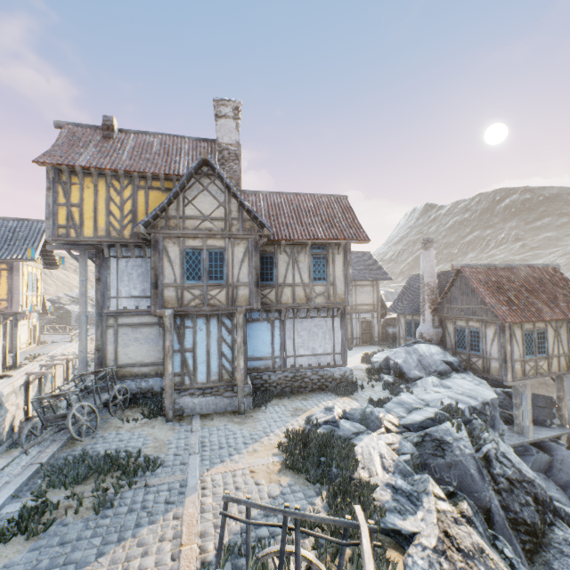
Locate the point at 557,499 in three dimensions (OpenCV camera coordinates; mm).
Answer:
(12635, 9946, 13234)

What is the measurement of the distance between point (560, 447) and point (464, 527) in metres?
15.2

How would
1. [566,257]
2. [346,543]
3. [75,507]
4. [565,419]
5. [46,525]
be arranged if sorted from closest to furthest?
[346,543] → [46,525] → [75,507] → [565,419] → [566,257]

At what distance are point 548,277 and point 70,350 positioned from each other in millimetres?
39125

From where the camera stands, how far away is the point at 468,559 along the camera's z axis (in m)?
4.69

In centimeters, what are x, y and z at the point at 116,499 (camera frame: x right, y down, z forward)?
(-381, 484, 643)

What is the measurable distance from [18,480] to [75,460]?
125cm

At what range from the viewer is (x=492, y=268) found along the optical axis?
1656cm

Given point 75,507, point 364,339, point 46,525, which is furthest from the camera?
point 364,339

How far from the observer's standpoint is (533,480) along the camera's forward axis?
937cm

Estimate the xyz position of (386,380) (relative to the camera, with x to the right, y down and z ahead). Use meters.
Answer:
(5.09, 4.78, 14.23)

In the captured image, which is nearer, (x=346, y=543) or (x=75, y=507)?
(x=346, y=543)

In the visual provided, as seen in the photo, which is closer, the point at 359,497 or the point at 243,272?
the point at 359,497

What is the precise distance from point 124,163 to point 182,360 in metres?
8.74

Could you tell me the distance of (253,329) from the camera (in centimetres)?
1320

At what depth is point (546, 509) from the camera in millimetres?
9367

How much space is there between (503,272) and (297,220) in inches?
497

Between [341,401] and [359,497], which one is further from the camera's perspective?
[341,401]

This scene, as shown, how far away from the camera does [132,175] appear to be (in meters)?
12.3

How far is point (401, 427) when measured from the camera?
30.7 ft

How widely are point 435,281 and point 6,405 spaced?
84.7ft

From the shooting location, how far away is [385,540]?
520 centimetres

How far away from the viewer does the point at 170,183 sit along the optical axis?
12805 millimetres
